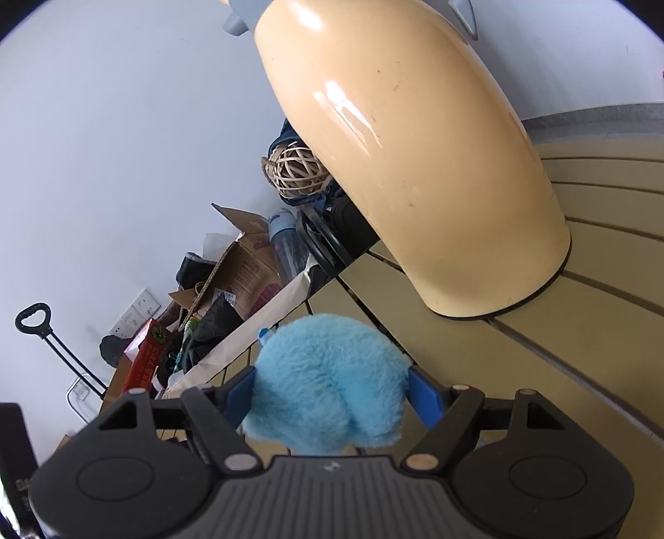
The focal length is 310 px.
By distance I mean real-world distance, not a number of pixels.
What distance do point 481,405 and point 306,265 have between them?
47.3cm

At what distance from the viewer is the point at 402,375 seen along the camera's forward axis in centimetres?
13.0

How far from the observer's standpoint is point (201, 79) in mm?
795

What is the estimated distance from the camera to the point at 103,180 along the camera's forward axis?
82.0 cm

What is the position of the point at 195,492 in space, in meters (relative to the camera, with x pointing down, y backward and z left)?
(0.035, -0.044, 0.025)

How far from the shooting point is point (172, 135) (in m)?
0.83

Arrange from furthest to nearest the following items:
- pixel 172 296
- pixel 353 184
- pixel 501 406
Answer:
pixel 172 296 > pixel 353 184 > pixel 501 406

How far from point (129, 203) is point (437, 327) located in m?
1.08

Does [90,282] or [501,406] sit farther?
[90,282]

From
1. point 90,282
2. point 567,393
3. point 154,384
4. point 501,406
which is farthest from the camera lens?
point 90,282

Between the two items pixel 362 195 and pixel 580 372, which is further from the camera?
pixel 362 195

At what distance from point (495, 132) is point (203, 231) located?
982mm

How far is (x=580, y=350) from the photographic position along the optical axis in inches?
4.78

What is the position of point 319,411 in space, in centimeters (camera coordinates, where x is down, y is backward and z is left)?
(4.5, -11.7, 0.6)

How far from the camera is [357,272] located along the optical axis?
42.3cm

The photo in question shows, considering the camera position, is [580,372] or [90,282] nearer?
[580,372]

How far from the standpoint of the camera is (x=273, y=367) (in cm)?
12.7

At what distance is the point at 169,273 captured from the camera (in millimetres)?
971

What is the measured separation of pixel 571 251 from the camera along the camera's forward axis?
0.561 feet

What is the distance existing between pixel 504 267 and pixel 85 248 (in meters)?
1.27

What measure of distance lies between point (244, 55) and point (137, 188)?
0.60m

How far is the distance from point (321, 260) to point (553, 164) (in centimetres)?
35.5

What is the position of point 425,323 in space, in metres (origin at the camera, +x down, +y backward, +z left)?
(0.019, -0.236, -0.073)
